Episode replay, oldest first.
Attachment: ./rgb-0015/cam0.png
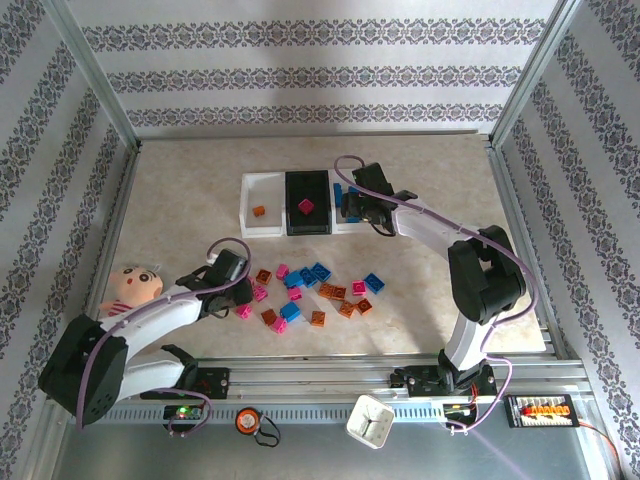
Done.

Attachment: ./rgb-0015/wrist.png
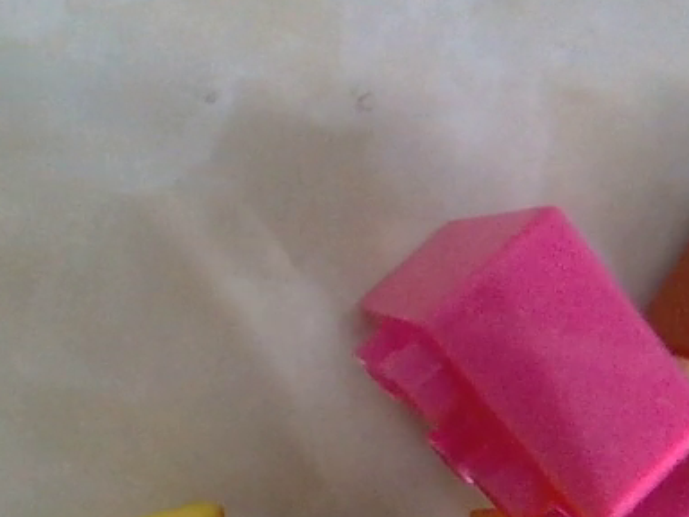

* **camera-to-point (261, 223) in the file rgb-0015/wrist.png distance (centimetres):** 10
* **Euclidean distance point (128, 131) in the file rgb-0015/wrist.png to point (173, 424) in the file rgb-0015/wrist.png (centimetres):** 4
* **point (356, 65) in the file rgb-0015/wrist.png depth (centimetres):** 10
